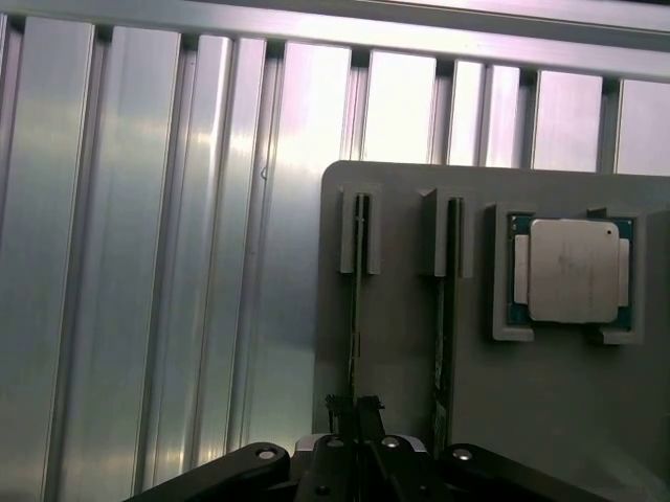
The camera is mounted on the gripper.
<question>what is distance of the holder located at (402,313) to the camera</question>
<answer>Looks like 181 mm.</answer>
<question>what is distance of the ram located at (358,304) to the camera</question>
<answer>Looks like 171 mm.</answer>
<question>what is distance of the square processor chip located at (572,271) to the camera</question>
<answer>Looks like 170 mm.</answer>
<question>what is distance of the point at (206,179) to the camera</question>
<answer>Looks like 188 mm.</answer>
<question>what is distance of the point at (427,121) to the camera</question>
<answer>Looks like 191 mm.</answer>
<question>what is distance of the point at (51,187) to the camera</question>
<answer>Looks like 185 mm.</answer>
